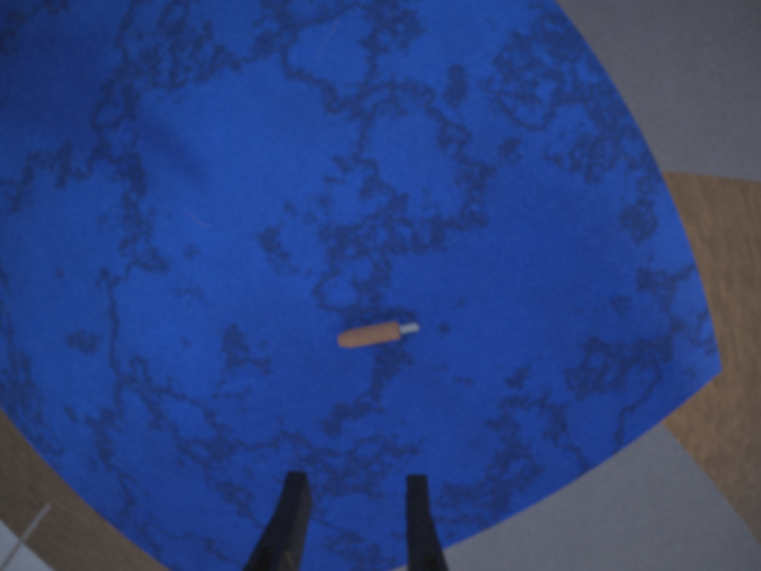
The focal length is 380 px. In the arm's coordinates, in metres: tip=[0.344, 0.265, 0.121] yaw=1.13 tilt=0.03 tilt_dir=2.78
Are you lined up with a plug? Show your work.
Plug: pixel (376, 333)
Going straight down, the gripper lands at: (375, 333)
Error right in the picture ≈ 0.001 m
Error up in the picture ≈ 0.000 m
Picture right, in the arm's axes = (cos(yaw), sin(yaw)) = (cos(1.13), sin(1.13)) = (0.427, 0.904)
Picture up, in the arm's axes = (-sin(yaw), cos(yaw)) = (-0.904, 0.427)
Move = error right × picture right + error up × picture up = 0.001 × (0.427, 0.904) + 0.000 × (-0.904, 0.427) = (0.000, 0.001) m
Goal = tip + move = (0.344, 0.265) + (0.000, 0.001) = (0.344, 0.266) m
Length of the move = √(0.000² + 0.001²) = 0.001 m
Lined up (within 0.02 m)? 0.001 < 0.02, so yes
